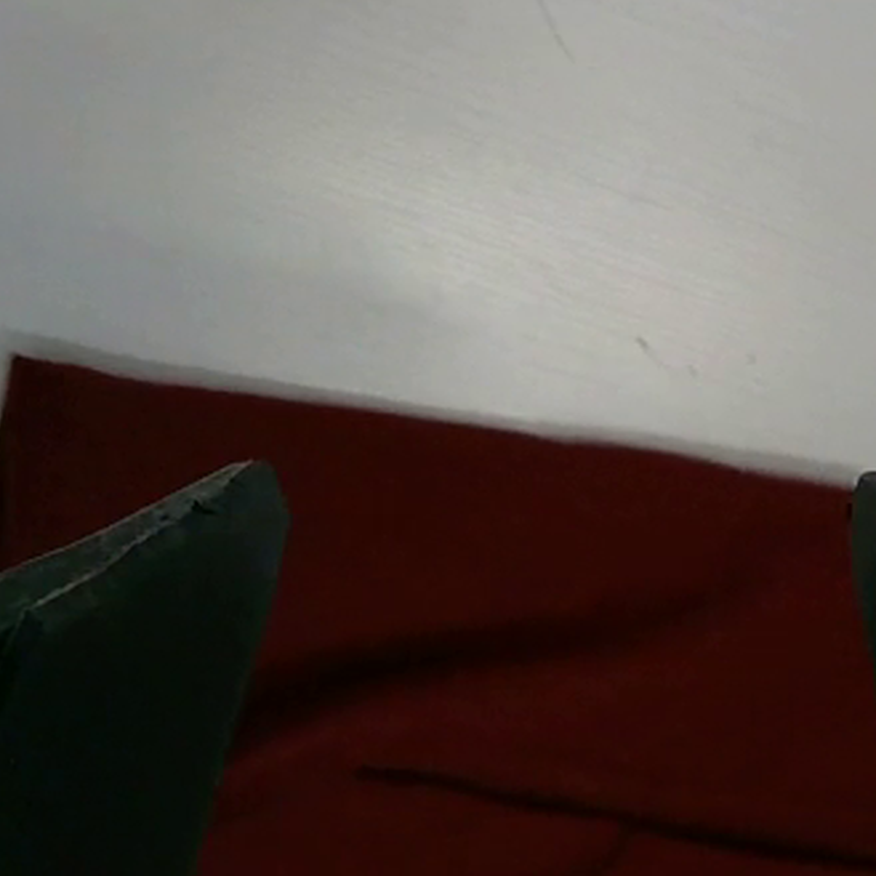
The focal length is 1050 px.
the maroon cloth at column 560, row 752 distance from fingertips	8 inches.
